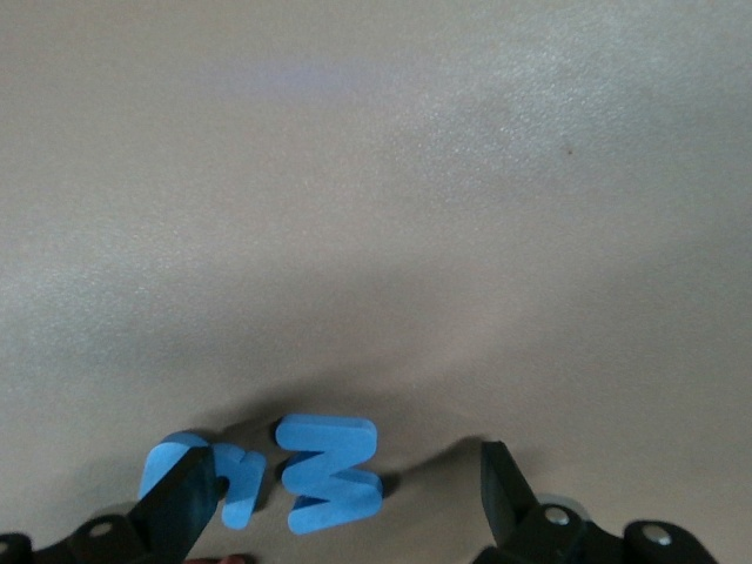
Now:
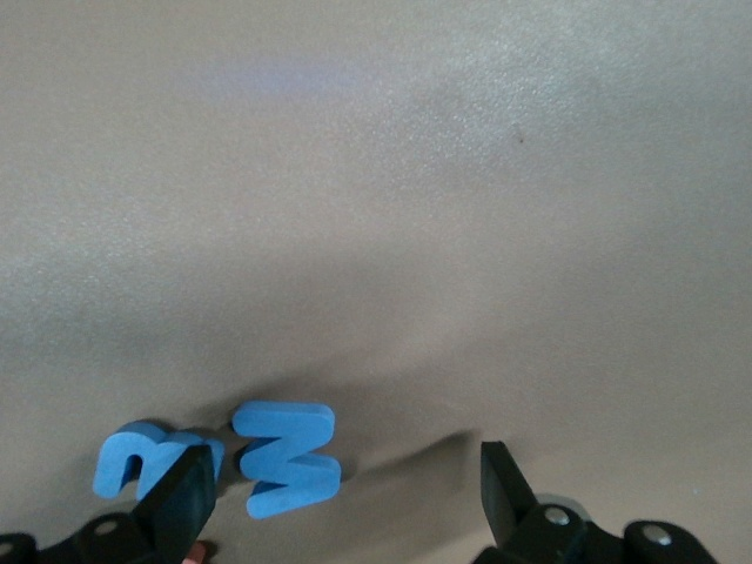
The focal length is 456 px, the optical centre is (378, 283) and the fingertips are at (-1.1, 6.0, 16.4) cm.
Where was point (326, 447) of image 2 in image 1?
[369, 462]
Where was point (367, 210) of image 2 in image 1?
[412, 223]
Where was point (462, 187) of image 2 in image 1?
[509, 199]
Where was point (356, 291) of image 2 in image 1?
[400, 304]
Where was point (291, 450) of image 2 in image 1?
[334, 465]
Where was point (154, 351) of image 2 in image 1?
[199, 362]
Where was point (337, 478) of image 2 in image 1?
[379, 495]
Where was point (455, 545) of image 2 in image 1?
out of view
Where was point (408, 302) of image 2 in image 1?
[452, 315]
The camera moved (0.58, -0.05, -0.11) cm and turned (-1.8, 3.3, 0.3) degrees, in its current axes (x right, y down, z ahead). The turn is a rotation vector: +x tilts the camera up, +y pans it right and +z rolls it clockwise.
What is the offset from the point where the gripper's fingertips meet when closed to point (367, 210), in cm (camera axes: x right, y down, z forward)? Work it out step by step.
Match in image 1: (412, 223)
Lens distortion: small
Corrected for the turn = (412, 223) rotated by (1.8, -3.3, -0.3) degrees = (385, 208)
Shift in x = 385 - 367 = 18 px
Pixels from centre = 385 - 378 = 7 px
Depth = (focal length · move right - pixels from centre · move ahead) / shift = (456 · 0.58 - 7 · (-0.11)) / 18 = (264.48 - (-0.77)) / 18 = 265.25 / 18 = 14.7 cm
Right of the camera = (x - centre x) · depth / focal length = (367 - 378) · 14.7 / 456 = -0.4 cm
Down from the camera = (y - centre y) · depth / focal length = (210 - 283) · 14.7 / 456 = -2.4 cm
From the fingertips = (right, down, depth) - fingertips = (-0.4, -2.4, 14.7) - (-1.1, 6.0, 16.4) = (0.7, -8.4, -1.7) cm
Between the fingers? no
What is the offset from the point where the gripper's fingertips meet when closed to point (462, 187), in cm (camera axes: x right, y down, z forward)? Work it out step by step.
Match in image 1: (509, 199)
Lens distortion: small
Corrected for the turn = (509, 199) rotated by (1.8, -3.3, -0.3) degrees = (481, 185)
Shift in x = 481 - 462 = 19 px
Pixels from centre = 481 - 378 = 103 px
Depth = (focal length · move right - pixels from centre · move ahead) / shift = (456 · 0.58 - 103 · (-0.11)) / 19 = (264.48 - (-11.33)) / 19 = 275.81 / 19 = 14.5 cm
Right of the camera = (x - centre x) · depth / focal length = (462 - 378) · 14.5 / 456 = 2.7 cm
Down from the camera = (y - centre y) · depth / focal length = (187 - 283) · 14.5 / 456 = -3.1 cm
From the fingertips = (right, down, depth) - fingertips = (2.7, -3.1, 14.5) - (-1.1, 6.0, 16.4) = (3.8, -9.1, -1.9) cm
Between the fingers? no
